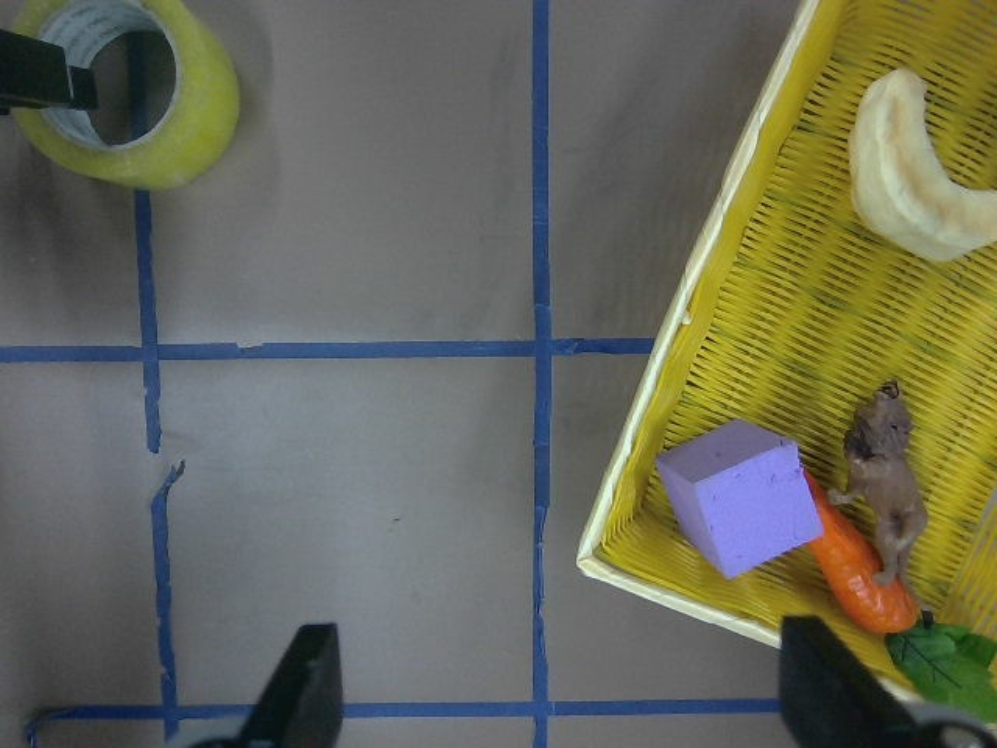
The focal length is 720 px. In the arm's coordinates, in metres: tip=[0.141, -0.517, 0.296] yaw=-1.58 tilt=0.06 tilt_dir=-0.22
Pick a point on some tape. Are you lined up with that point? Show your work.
Tape: at (189, 139)
Spot straight below the gripper: (519, 448)
Gap right in the picture ≈ -0.180 m
Gap up in the picture ≈ 0.183 m
Picture right, in the arm's axes = (cos(yaw), sin(yaw)) = (cos(-1.58), sin(-1.58)) = (-0.009, -1.000)
Picture up, in the arm's axes = (-sin(yaw), cos(yaw)) = (1.000, -0.009)
Move = gap right × picture right + gap up × picture up = -0.180 × (-0.009, -1.000) + 0.183 × (1.000, -0.009) = (0.185, 0.178) m
New position = tip + move = (0.141, -0.517) + (0.185, 0.178) = (0.326, -0.339) m
Distance to move = √(0.185² + 0.178²) = 0.257 m
Lined up (within 0.02 m)? 0.257 ≥ 0.02, so no
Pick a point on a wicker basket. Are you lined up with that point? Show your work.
Wicker basket: at (801, 310)
Spot straight below the gripper: (519, 448)
Gap right in the picture ≈ 0.174 m
Gap up in the picture ≈ 0.081 m
Picture right, in the arm's axes = (cos(yaw), sin(yaw)) = (cos(-1.58), sin(-1.58)) = (-0.009, -1.000)
Picture up, in the arm's axes = (-sin(yaw), cos(yaw)) = (1.000, -0.009)
Move = gap right × picture right + gap up × picture up = 0.174 × (-0.009, -1.000) + 0.081 × (1.000, -0.009) = (0.079, -0.175) m
New position = tip + move = (0.141, -0.517) + (0.079, -0.175) = (0.220, -0.692) m
Distance to move = √(0.079² + (-0.175)²) = 0.192 m
Lined up (within 0.02 m)? 0.192 ≥ 0.02, so no
